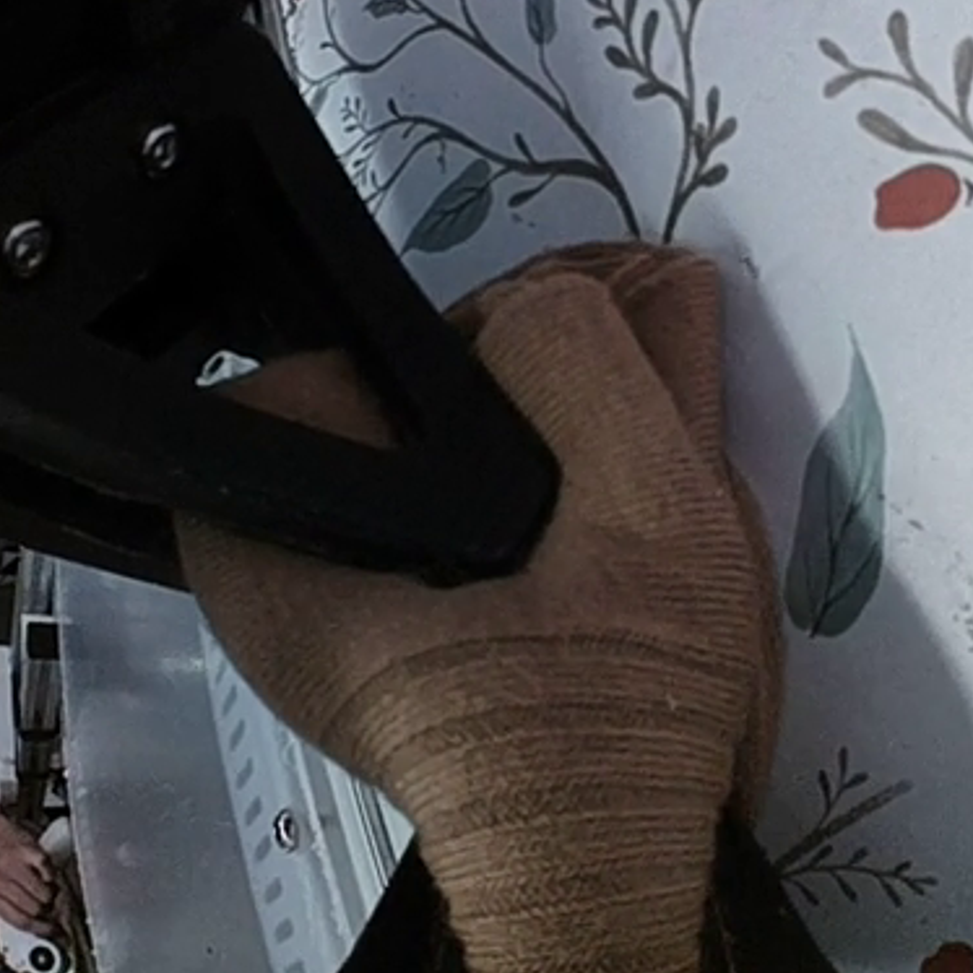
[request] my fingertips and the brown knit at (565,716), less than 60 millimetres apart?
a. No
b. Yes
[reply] b
